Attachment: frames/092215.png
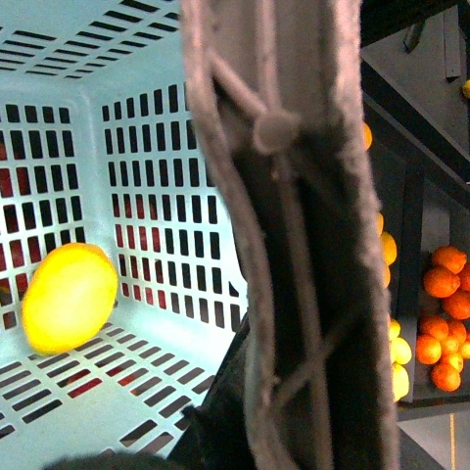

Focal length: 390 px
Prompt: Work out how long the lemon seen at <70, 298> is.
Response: roughly 90 mm

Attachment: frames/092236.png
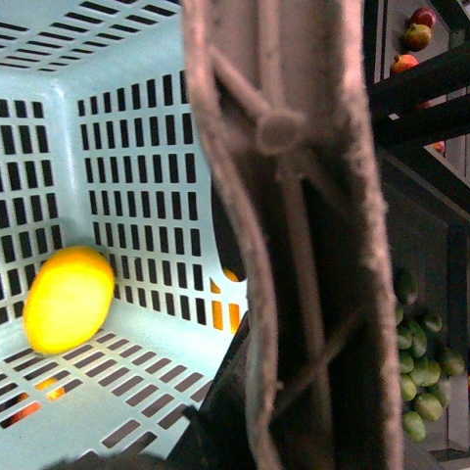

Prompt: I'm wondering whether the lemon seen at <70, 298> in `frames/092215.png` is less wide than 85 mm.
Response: yes

